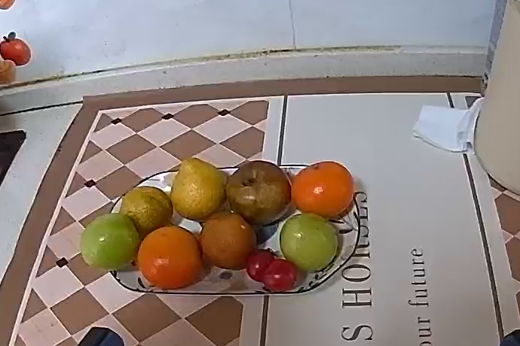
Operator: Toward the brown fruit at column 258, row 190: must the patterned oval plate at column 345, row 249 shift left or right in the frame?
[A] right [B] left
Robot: [B]
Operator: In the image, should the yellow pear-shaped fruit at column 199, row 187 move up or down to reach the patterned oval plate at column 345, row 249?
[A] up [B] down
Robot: [B]
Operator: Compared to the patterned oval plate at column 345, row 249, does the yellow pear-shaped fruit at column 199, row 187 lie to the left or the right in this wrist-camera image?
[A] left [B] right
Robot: [A]
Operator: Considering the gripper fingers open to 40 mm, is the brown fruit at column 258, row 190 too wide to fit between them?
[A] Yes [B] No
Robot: [A]
